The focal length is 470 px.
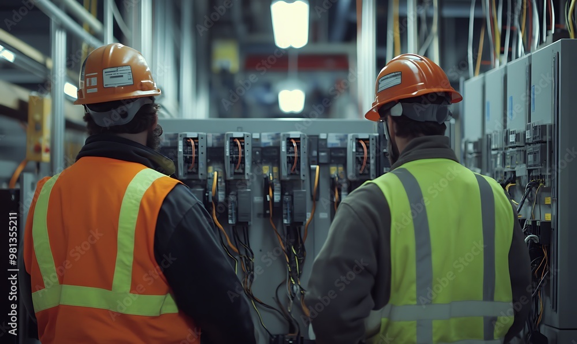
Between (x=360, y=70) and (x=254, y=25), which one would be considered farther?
(x=254, y=25)

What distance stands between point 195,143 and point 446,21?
5.28 m

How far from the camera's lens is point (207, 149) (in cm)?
293

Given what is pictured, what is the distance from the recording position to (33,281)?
1499 mm

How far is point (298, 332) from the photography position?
285 cm

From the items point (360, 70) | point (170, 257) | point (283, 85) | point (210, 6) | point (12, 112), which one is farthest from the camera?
point (283, 85)

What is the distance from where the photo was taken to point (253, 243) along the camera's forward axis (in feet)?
9.57

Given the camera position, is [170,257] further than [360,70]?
No

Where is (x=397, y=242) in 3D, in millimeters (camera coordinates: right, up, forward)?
(336, -216, 1435)

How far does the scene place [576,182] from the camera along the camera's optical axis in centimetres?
219

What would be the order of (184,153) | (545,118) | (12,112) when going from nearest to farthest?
(545,118) → (184,153) → (12,112)

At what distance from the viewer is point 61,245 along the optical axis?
1455 millimetres

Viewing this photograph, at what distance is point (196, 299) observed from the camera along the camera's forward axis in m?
1.42

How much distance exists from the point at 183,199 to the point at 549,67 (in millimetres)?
1912

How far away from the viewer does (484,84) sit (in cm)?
320

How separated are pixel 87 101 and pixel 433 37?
3.29 meters

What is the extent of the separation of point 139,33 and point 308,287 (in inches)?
127

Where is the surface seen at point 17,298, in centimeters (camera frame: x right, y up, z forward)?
(-136, -63, 235)

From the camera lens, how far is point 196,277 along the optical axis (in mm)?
1413

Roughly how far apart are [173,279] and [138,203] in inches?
10.0

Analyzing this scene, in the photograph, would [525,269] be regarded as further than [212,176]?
No

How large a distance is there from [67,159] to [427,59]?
10.6 feet

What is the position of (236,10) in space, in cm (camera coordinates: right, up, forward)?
(-90, 277, 802)
